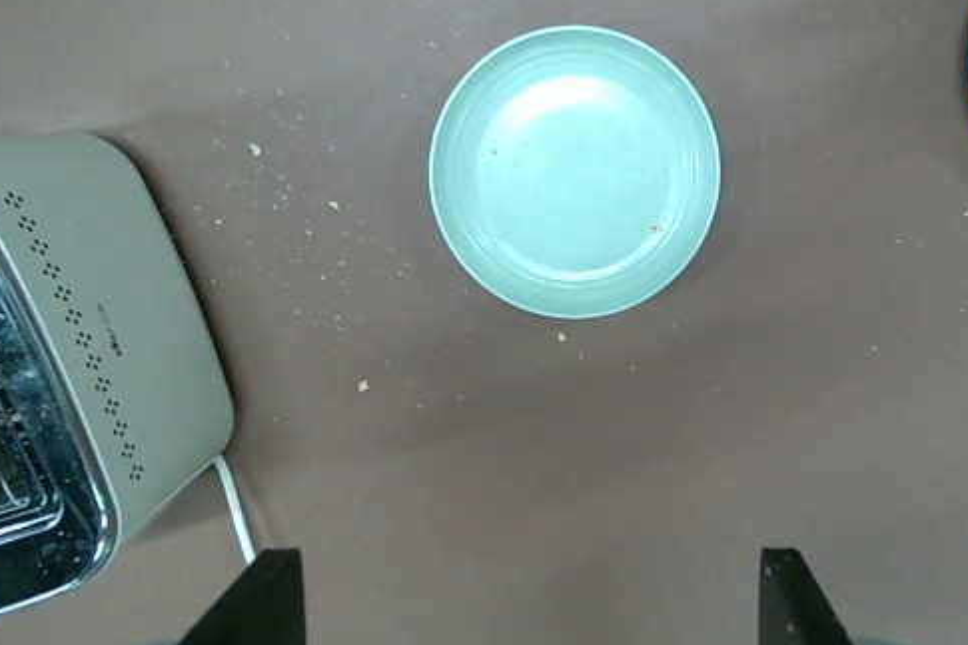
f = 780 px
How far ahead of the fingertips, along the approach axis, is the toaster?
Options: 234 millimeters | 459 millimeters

234 millimeters

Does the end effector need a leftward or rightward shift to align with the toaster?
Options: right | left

left

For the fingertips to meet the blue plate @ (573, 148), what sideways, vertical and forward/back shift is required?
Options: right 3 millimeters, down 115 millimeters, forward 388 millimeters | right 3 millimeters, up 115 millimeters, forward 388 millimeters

right 3 millimeters, up 115 millimeters, forward 388 millimeters

